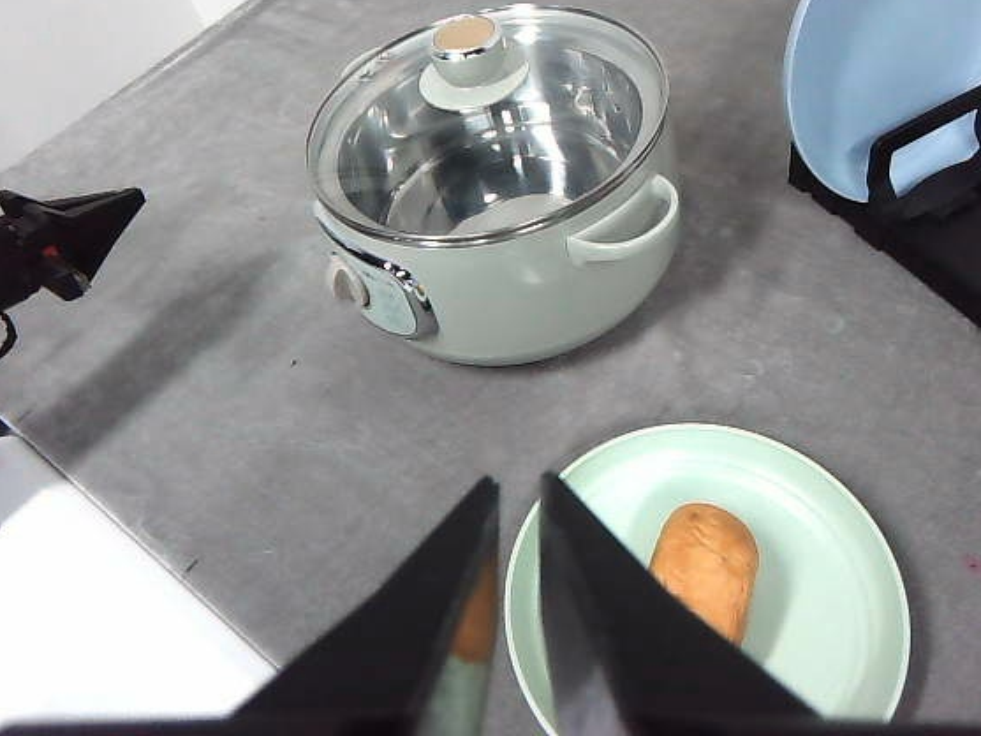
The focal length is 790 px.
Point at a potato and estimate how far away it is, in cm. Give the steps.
Position in the image: (705, 567)
Endpoints: (664, 522), (753, 596)
Apparent size = √((753 − 664)² + (596 − 522)²) = 116 px
Physical size ≈ 5.5 cm
Distance = focal length × physical size ÷ apparent size = 790 × 5.5 ÷ 116 = 37.5 cm
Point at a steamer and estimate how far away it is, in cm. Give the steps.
Position in the image: (502, 287)
Endpoints: (475, 12), (514, 363)
Apparent size = √((514 − 475)² + (363 − 12)²) = 353 px
Physical size ≈ 21.9 cm
Distance = focal length × physical size ÷ apparent size = 790 × 21.9 ÷ 353 = 49.0 cm
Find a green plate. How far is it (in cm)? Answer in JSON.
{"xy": [837, 624], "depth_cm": 40.4}
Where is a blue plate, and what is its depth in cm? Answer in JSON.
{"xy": [907, 32], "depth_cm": 53.8}
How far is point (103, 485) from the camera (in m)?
0.553
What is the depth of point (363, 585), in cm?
47.0
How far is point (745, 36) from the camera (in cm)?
74.6
